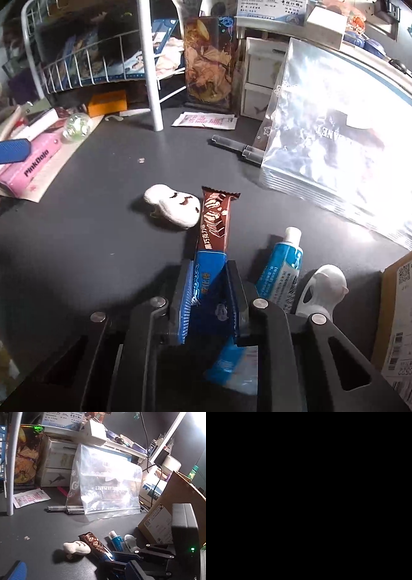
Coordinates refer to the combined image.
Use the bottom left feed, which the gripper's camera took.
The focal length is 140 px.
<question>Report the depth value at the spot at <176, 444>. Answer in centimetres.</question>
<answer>69.1</answer>
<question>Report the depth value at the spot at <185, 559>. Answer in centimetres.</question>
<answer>12.2</answer>
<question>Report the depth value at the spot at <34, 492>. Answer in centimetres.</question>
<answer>30.8</answer>
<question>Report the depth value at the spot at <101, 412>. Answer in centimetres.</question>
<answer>36.0</answer>
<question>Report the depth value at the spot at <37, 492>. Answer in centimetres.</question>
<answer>31.4</answer>
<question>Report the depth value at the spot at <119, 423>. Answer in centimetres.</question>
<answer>54.0</answer>
